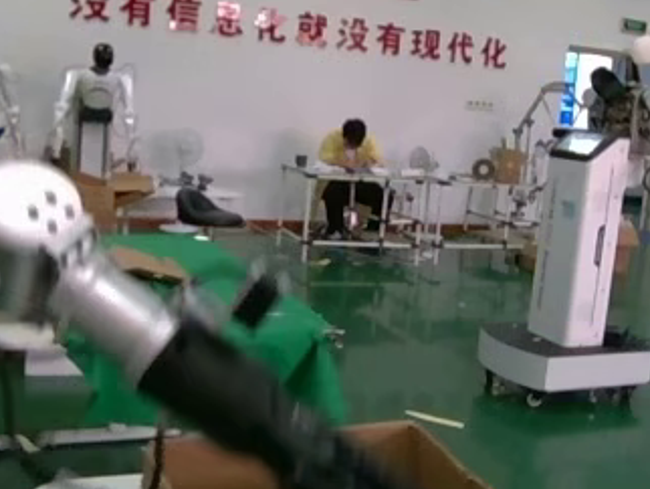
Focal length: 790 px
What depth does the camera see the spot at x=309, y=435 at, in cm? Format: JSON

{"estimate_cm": 50.8}

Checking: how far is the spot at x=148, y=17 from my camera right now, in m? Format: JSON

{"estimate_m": 5.877}

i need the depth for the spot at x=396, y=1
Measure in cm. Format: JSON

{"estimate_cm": 650.1}

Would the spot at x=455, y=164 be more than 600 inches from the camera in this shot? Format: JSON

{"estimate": false}

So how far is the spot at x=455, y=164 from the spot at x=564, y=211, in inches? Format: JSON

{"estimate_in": 140.7}

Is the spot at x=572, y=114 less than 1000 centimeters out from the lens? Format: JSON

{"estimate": true}

